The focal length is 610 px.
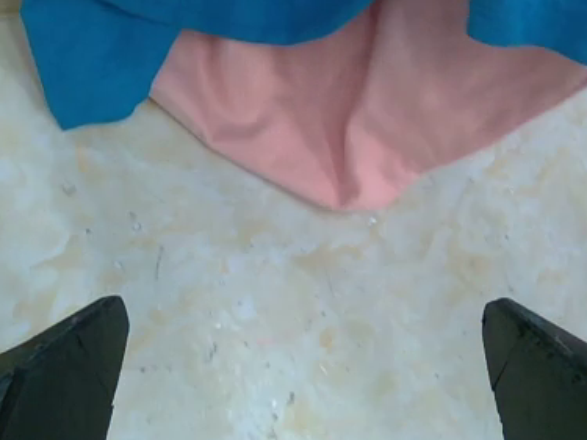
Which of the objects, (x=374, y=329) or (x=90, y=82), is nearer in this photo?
(x=90, y=82)

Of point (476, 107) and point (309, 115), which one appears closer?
point (476, 107)

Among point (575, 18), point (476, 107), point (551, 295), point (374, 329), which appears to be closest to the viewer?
point (575, 18)

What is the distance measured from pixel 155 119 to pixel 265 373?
0.157 metres

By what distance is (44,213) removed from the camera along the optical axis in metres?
0.313

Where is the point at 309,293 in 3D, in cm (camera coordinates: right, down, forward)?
(0.9, 4.5, 37.0)

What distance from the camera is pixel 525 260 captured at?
18.18 inches

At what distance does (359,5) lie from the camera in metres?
0.275

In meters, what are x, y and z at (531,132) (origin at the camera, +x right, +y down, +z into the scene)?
(0.197, -0.072, 0.504)

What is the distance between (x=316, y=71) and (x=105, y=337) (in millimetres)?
231

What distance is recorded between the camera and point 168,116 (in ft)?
1.169

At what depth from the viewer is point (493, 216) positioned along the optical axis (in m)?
0.459

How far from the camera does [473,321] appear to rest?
16.66 inches

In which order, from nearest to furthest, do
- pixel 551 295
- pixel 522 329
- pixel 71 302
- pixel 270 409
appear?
pixel 522 329 < pixel 71 302 < pixel 270 409 < pixel 551 295

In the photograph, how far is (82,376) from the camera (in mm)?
120

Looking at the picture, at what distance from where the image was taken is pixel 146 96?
0.323 meters

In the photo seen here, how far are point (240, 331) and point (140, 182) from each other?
3.93 inches

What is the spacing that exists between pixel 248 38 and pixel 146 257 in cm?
12.7

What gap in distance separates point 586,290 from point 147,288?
352mm

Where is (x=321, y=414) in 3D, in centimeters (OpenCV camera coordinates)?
(1.6, 11.3, 35.3)

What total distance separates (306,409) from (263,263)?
0.287 feet

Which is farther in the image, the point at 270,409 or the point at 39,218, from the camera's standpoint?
the point at 270,409

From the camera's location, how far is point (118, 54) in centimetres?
30.2
